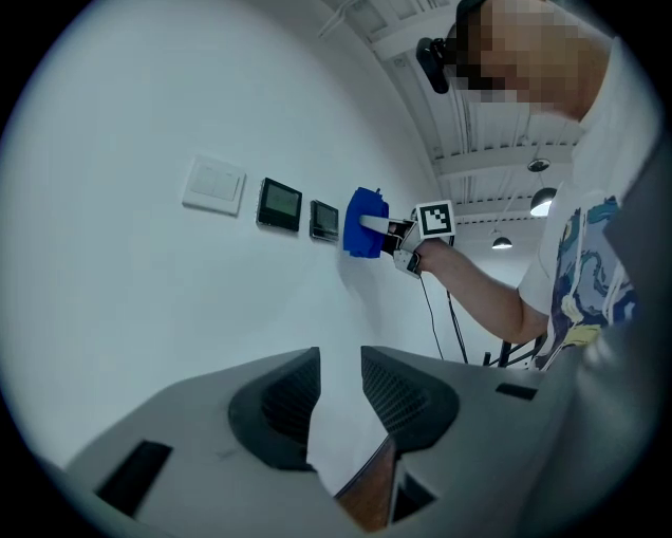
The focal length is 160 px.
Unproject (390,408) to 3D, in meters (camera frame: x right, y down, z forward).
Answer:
(0.033, 0.084, 0.075)

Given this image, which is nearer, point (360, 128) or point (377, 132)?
point (360, 128)

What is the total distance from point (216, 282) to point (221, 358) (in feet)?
0.39

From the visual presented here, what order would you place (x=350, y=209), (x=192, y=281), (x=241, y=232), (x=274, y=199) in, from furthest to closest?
(x=350, y=209), (x=274, y=199), (x=241, y=232), (x=192, y=281)

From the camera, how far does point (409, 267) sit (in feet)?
1.02

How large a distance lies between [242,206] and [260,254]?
0.283ft

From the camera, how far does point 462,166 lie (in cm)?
172.9

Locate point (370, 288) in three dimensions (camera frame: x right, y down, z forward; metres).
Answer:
(0.113, 0.063, 0.516)

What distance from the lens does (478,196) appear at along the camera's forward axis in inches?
108.20

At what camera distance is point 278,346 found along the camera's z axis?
0.888ft

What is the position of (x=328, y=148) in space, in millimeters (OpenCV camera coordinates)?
(-23, -345, 392)

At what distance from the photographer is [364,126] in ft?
1.85

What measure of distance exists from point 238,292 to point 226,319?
0.05m

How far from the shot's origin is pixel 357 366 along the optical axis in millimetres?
442

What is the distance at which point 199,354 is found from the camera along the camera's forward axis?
17.3cm

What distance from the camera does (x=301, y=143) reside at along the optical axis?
1.057 feet

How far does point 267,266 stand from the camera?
26.8 cm

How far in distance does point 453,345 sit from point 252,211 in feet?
10.71

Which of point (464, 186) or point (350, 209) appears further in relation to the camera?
point (464, 186)

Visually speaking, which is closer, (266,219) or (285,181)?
(266,219)

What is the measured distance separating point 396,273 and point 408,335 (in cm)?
40.0

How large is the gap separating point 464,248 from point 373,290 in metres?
4.98

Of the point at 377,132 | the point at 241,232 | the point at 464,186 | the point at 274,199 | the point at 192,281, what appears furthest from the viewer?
the point at 464,186
